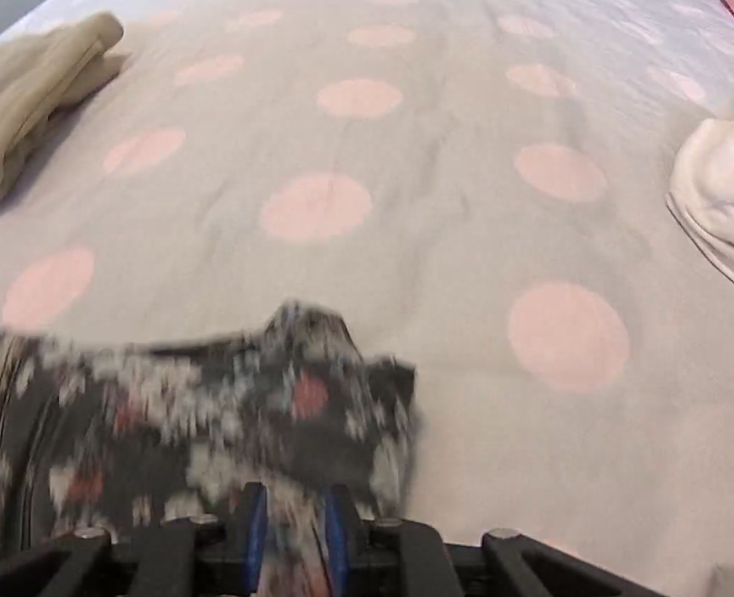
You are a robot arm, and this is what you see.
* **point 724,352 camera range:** 0.255 m
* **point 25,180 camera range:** 0.397 m
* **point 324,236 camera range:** 0.317 m
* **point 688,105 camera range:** 0.433 m
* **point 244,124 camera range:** 0.407 m
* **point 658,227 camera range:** 0.318 m
